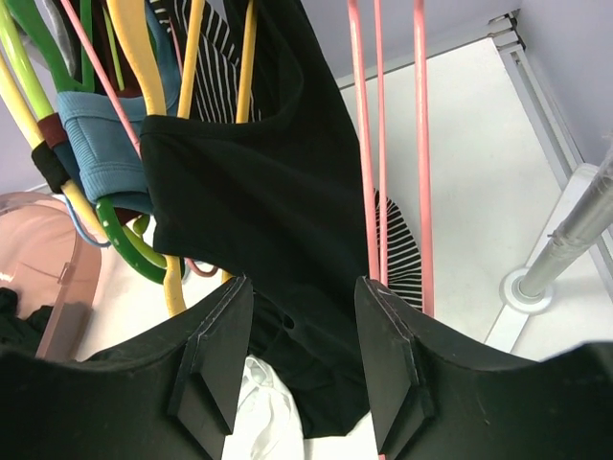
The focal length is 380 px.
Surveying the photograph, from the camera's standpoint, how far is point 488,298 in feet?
1.64

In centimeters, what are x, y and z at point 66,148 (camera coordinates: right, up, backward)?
(-14.8, 5.0, -23.3)

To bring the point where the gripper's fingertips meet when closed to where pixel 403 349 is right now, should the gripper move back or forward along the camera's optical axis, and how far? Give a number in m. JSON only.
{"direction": "back", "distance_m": 0.073}

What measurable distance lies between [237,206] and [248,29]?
15.2cm

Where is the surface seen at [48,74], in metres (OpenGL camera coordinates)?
(-0.177, 0.107, -0.257)

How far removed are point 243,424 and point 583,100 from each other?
650mm

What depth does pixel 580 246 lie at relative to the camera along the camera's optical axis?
25.7 cm

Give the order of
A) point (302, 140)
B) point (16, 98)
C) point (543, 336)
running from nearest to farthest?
point (16, 98), point (302, 140), point (543, 336)

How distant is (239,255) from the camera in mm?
262

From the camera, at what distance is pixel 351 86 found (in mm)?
671

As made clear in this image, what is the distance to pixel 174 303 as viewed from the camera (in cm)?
21.5

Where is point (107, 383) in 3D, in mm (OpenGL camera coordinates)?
(-23, -18, -44)

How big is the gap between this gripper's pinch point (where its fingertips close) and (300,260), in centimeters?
18.5

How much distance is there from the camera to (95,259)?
678mm

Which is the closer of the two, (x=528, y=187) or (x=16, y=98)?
(x=16, y=98)

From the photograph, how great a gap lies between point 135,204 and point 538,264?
34.2cm

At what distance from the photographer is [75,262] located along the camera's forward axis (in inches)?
24.25

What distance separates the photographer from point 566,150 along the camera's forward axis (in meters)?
0.53

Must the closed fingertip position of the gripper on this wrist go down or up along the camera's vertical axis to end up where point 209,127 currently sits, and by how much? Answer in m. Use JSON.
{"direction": "up", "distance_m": 0.080}

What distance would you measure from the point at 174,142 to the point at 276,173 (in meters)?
0.08

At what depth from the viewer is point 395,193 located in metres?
0.58

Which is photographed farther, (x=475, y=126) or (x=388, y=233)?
(x=475, y=126)

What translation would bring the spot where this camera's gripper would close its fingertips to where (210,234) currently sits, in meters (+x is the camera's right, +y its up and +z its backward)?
(-0.055, 0.015, -0.084)

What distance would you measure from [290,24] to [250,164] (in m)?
0.14

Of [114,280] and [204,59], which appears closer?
[204,59]

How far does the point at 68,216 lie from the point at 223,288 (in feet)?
2.35

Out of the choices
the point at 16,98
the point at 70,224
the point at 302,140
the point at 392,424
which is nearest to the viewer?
the point at 392,424
